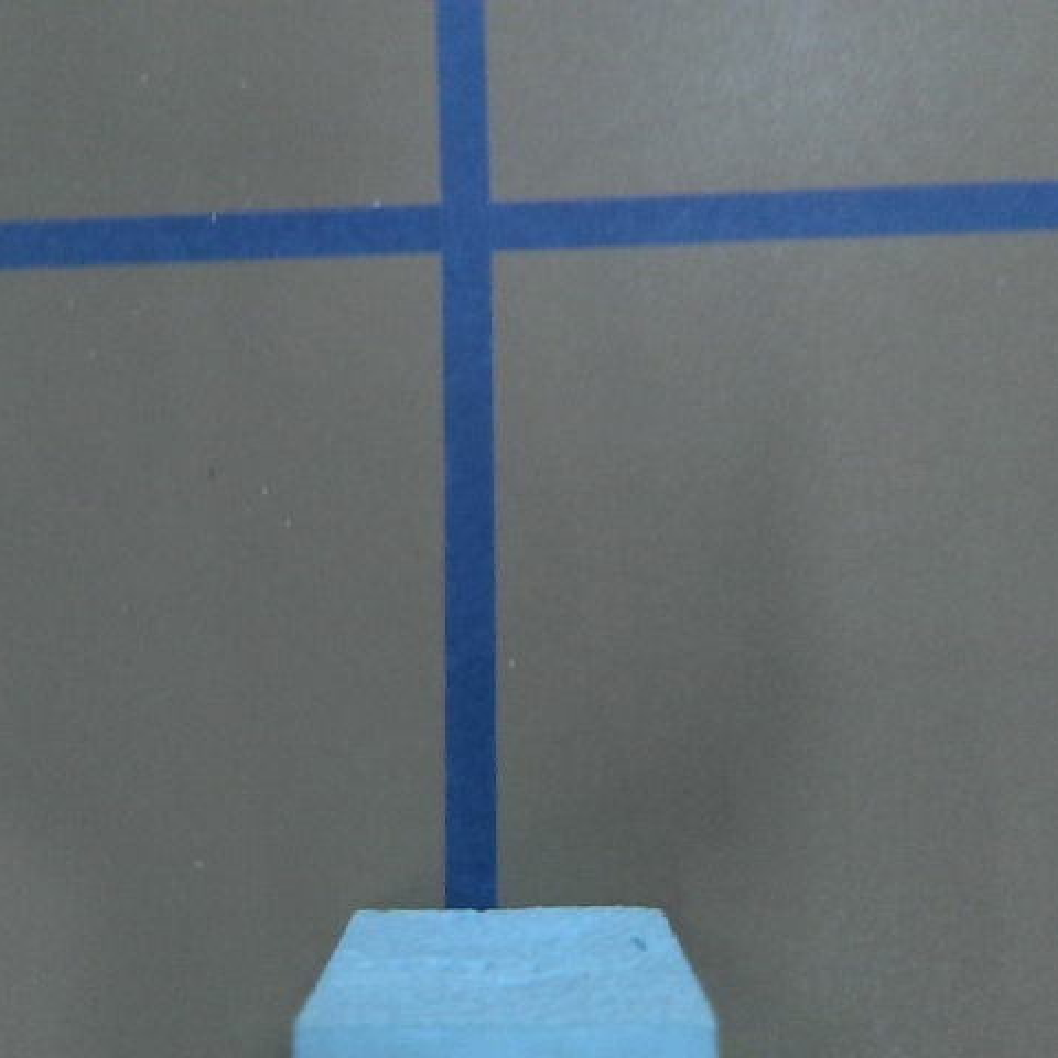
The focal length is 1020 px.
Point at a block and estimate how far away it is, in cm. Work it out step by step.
Position in the image: (530, 981)
Edge pixels: (318, 983), (697, 983)
Span in pixels = 697 - 318 = 379 px
Actual span ~ 5.9 cm
Depth = focal length * actual span / span in pixels = 1020 * 5.9 / 379 = 15.9 cm
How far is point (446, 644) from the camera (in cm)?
22.0
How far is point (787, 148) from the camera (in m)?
0.223
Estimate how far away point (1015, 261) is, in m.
0.218
